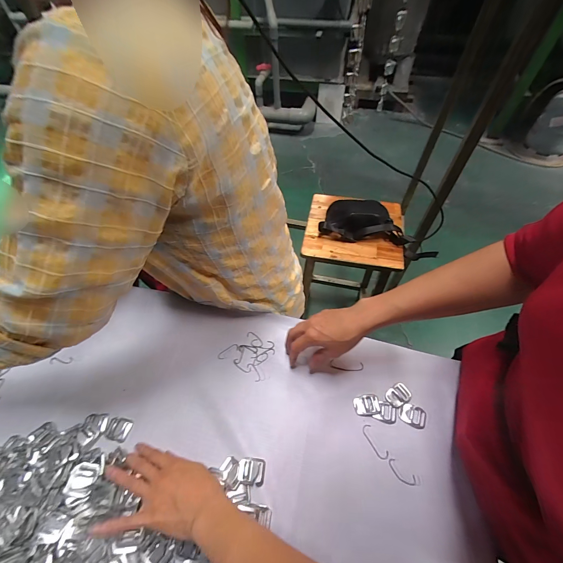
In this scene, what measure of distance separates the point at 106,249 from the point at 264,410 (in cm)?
31.7

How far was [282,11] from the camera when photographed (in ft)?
6.799

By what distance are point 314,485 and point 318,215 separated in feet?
2.505

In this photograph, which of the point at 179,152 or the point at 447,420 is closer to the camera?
the point at 179,152

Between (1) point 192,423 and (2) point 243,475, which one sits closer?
(2) point 243,475

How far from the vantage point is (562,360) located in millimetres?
189

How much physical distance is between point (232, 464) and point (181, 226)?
0.329m

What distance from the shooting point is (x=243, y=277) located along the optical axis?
44.1 cm

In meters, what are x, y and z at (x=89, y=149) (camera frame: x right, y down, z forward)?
(-0.143, -0.098, 0.207)

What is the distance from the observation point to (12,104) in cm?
19.6

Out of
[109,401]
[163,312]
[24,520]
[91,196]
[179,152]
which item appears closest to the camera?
[91,196]

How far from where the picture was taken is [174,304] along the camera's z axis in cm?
53.9

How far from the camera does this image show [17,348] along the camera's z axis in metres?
0.289

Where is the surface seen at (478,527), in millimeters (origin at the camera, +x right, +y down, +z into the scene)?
(243, 303, 343)

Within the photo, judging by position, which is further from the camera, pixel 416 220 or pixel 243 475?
pixel 416 220

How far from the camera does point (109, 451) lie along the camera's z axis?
1.318 ft

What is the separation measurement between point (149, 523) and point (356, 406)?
0.300 meters

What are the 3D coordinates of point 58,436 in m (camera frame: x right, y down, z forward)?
(-0.330, 0.229, 0.413)

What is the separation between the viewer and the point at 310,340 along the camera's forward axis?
15.81 inches

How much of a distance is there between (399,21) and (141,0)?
79.6 cm

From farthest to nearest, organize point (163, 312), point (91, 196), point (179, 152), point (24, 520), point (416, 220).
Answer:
point (416, 220), point (163, 312), point (24, 520), point (179, 152), point (91, 196)

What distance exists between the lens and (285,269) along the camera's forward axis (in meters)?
0.510

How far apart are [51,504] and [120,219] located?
1.272 ft
